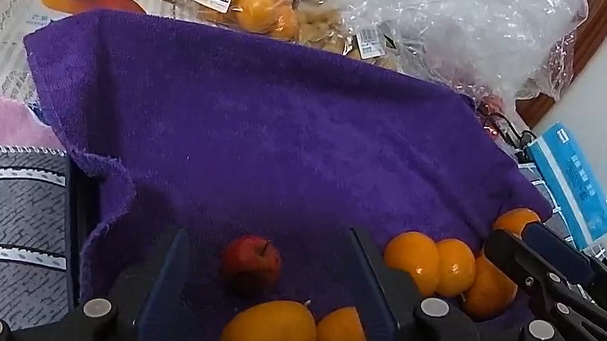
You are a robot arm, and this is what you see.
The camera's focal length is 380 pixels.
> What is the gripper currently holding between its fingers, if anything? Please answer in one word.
Nothing
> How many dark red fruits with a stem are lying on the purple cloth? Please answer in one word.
One
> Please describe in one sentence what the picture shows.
The picture shows a robotic gripper above a purple towel on which various fruits rest, with plastic bags and other items in the background.
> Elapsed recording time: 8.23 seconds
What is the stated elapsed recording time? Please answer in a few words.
8.23 seconds
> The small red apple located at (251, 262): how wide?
Around 2.4 cm
